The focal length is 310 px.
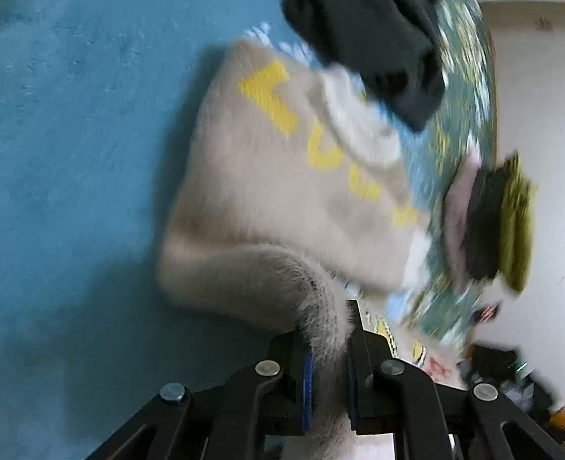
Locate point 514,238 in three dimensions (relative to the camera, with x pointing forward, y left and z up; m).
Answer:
(0.469, -0.449, -0.017)

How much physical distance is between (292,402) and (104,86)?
184 mm

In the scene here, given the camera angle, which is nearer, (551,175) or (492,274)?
(492,274)

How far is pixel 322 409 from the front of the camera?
8.3 centimetres

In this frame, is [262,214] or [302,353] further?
[262,214]

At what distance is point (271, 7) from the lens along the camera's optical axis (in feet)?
0.693

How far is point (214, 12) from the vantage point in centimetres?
17.9

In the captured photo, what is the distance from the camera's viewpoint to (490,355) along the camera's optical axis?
1.091 feet

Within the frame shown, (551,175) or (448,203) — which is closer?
(448,203)

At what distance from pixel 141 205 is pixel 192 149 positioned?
0.150 ft

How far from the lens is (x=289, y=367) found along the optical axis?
8.1 cm

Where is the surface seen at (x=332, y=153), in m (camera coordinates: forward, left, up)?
(0.250, -0.042, 0.065)

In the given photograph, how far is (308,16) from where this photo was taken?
23.2 cm

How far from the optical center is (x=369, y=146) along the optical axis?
0.966 feet

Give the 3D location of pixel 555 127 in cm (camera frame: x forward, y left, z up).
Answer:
(149.6, -201.0, 79.8)

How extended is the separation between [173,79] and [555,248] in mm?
2322

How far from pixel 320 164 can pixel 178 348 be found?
0.175 metres

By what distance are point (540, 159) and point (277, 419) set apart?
97.58 inches

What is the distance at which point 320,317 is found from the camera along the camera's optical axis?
0.100m

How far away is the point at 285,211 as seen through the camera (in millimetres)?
209

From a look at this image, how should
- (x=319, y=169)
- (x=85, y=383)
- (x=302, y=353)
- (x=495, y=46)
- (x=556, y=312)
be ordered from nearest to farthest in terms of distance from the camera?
(x=302, y=353) < (x=85, y=383) < (x=319, y=169) < (x=556, y=312) < (x=495, y=46)

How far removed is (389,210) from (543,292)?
207.7cm

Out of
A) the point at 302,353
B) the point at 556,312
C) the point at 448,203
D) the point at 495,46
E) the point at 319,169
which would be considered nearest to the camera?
the point at 302,353
